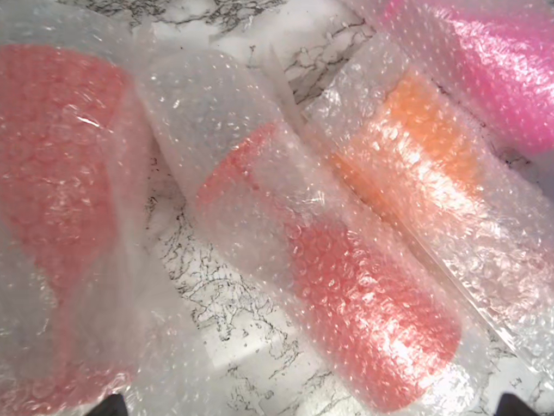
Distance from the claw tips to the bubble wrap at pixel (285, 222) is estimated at 122 millimeters.
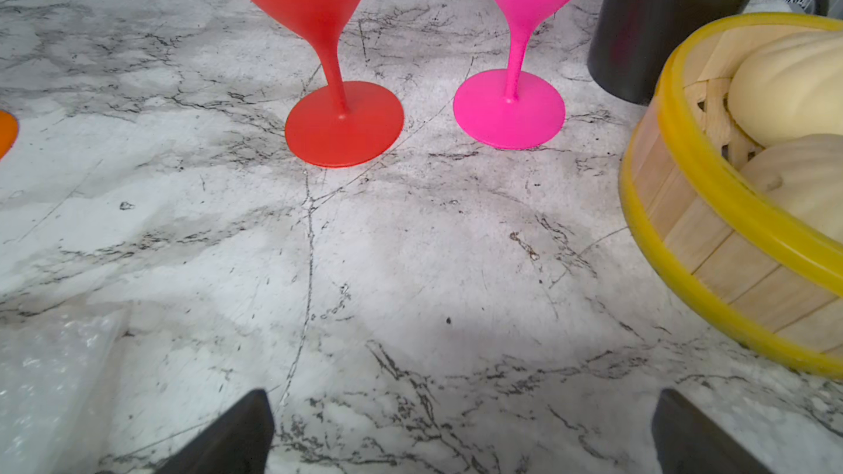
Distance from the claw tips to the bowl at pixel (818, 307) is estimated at 135 millimeters.
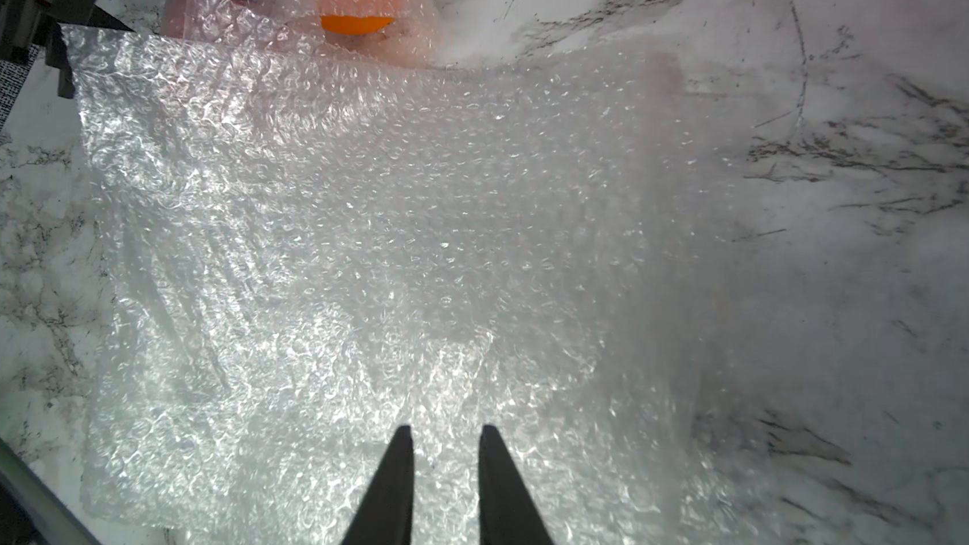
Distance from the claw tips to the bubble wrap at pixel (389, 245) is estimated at 124 millimeters.
